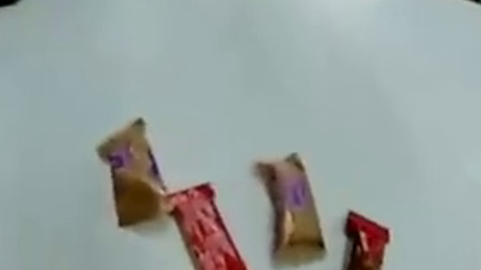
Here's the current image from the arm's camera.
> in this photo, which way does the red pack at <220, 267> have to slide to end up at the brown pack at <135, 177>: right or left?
Left.
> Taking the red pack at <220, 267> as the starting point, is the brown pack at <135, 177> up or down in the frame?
Up.
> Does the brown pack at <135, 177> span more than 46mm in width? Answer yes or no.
No.
